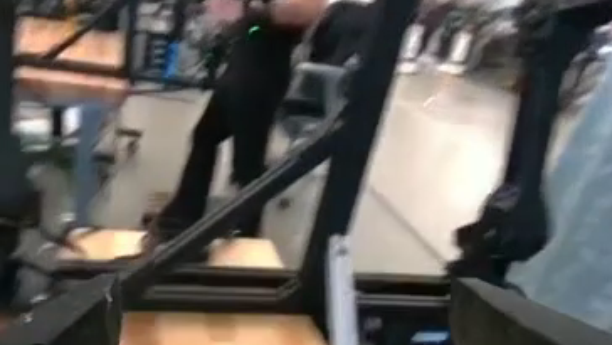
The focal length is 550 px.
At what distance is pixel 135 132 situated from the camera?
352.8cm

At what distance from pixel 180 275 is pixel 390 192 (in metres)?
2.765

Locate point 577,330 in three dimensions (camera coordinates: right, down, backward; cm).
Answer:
(4.0, 2.4, -8.5)

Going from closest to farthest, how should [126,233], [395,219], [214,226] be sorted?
[214,226] < [126,233] < [395,219]

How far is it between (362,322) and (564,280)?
197.1 cm

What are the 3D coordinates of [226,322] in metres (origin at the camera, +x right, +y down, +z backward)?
(-0.092, 0.171, -0.607)

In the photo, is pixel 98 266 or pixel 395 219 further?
pixel 395 219

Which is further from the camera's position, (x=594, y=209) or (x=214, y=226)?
(x=594, y=209)

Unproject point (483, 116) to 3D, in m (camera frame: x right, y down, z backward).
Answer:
(1.444, -0.446, -4.758)

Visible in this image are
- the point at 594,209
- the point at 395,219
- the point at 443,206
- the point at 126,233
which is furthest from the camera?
the point at 443,206

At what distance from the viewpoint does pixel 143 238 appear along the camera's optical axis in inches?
27.95

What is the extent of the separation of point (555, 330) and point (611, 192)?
235.0 cm

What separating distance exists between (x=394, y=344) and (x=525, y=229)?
0.217 meters

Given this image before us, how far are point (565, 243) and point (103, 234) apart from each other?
2154mm

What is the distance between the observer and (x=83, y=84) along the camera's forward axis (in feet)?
4.968

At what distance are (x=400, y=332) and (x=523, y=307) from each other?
0.649 m

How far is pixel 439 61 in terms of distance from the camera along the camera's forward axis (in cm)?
476.5

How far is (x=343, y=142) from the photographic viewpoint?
585 mm

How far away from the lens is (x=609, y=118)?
2.218 m

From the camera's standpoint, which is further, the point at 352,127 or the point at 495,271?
the point at 495,271

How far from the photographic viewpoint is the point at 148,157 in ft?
10.548

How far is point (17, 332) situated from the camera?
0.240 ft

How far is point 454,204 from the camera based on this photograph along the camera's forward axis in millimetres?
3373
